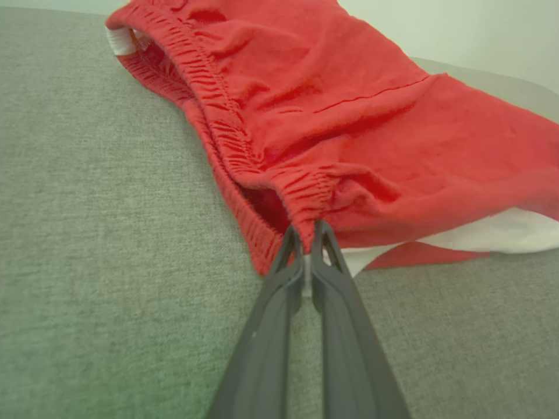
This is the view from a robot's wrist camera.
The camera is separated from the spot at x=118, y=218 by 0.128 m.
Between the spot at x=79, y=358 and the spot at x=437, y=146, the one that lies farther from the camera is the spot at x=437, y=146.
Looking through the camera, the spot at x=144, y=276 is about 0.115 m away.
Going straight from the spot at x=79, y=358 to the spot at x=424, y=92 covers 0.260 m.
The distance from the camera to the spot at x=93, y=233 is 0.122 m.
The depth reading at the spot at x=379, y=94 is 0.201 m.
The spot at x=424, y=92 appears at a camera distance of 0.217 m.
